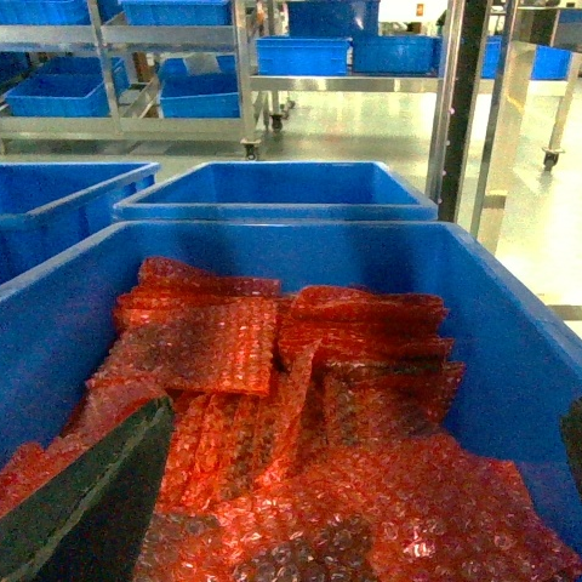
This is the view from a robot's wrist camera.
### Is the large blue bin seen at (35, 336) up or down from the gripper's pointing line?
down

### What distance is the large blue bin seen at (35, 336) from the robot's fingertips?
30.7 centimetres

